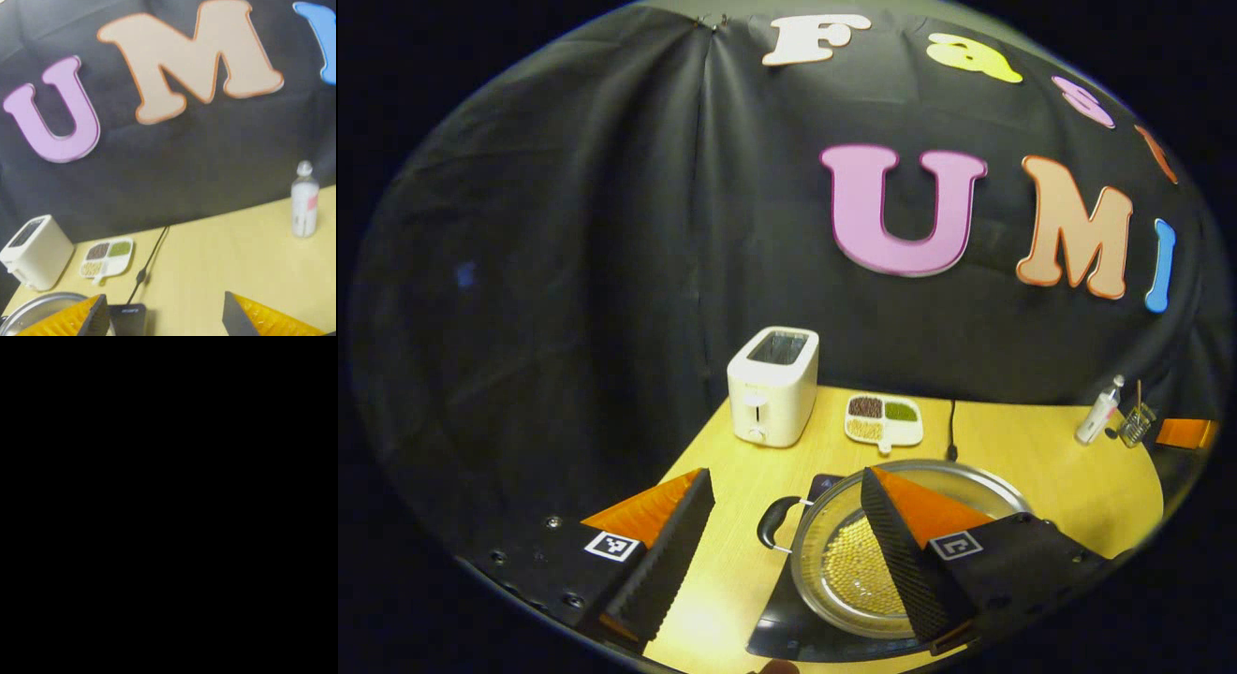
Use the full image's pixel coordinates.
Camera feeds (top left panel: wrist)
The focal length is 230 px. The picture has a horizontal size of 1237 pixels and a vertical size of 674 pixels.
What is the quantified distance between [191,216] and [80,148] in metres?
0.38

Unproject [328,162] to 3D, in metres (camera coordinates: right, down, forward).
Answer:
(0.468, -0.041, 0.549)

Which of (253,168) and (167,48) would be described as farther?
(253,168)

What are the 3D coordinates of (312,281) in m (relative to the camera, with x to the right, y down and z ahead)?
(0.287, 0.233, 0.319)

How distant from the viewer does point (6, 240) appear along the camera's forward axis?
0.61 meters

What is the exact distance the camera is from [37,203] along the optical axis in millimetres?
624

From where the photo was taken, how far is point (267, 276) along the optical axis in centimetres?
37.6

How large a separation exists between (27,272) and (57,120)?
47.6 cm

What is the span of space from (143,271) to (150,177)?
0.895 feet

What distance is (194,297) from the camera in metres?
0.39

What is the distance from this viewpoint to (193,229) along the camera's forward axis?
62.1 cm

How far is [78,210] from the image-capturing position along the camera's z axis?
2.099 ft

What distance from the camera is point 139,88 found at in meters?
0.50

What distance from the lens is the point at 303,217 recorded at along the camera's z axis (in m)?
0.42

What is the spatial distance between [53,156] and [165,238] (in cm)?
41.6

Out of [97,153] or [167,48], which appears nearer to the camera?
[167,48]

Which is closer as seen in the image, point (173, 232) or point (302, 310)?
point (302, 310)
